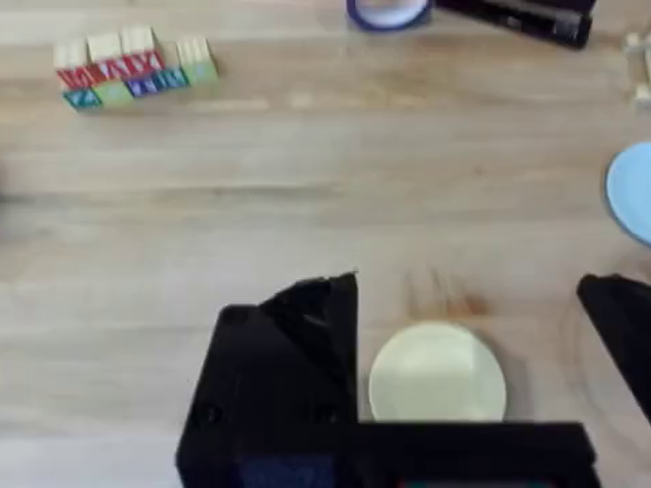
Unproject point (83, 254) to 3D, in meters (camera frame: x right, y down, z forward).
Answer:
(-0.225, 0.010, 0.477)

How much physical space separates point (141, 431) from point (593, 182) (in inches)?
18.61

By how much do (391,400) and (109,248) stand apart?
29.5cm

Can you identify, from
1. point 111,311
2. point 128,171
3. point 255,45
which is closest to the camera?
point 111,311

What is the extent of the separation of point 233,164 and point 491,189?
0.840ft

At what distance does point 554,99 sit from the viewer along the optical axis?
1.661 ft

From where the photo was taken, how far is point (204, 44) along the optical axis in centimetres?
51.7

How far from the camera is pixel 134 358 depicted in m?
0.442

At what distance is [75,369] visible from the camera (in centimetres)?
44.2

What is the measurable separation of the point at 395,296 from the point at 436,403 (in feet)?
0.323

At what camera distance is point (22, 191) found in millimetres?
504

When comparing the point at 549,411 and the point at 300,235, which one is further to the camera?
the point at 300,235

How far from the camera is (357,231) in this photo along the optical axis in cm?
46.9

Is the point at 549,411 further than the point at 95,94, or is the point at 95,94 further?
the point at 95,94

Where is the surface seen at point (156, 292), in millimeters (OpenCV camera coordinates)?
(-153, 44, 461)

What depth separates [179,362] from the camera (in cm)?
43.8

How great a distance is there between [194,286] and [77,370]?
0.392 ft

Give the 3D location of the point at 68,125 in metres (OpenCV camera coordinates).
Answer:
(-0.263, -0.122, 0.528)

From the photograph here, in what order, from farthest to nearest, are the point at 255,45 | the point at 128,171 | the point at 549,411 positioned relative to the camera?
1. the point at 255,45
2. the point at 128,171
3. the point at 549,411

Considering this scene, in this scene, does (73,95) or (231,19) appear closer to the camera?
(73,95)

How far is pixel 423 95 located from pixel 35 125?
0.403 m

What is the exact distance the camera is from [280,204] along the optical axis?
1.584 ft

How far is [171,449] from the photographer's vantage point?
416 millimetres
